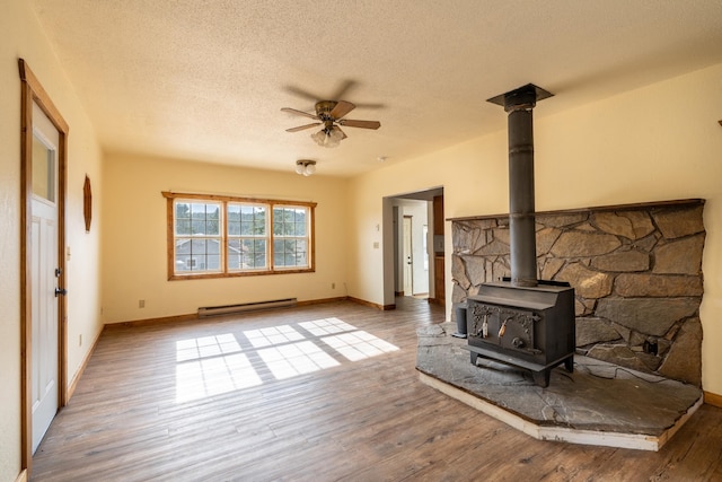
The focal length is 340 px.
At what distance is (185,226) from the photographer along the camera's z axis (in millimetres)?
5699

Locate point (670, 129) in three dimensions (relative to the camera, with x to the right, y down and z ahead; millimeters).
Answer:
(2547, -919, 2828)

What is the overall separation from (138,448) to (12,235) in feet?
4.68

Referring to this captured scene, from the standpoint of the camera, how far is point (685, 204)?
8.81 ft

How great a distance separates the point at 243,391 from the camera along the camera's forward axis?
2934 millimetres

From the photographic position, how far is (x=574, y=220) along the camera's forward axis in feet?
11.1

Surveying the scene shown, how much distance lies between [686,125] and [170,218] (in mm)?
6304

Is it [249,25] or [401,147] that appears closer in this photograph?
[249,25]

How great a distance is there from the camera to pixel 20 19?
1.80 metres

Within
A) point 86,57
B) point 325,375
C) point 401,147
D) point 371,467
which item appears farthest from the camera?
point 401,147

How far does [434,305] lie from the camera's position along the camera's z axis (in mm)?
6637

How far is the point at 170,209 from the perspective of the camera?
5500 mm

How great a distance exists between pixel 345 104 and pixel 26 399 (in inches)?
110

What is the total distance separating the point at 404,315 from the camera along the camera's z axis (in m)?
5.77

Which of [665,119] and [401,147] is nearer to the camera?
[665,119]

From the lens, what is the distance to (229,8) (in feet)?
6.38

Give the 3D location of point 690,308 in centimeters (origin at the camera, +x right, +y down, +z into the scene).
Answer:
(259, 53, 270)

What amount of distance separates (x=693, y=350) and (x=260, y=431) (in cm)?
333

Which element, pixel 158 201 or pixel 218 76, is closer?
pixel 218 76

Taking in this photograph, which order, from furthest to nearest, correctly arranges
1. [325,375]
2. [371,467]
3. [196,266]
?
[196,266] → [325,375] → [371,467]

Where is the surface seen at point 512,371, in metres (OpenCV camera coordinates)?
(1.30, 1.12, 2.94)

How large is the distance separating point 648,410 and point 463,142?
3.40 meters

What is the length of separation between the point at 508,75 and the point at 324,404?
2998 mm
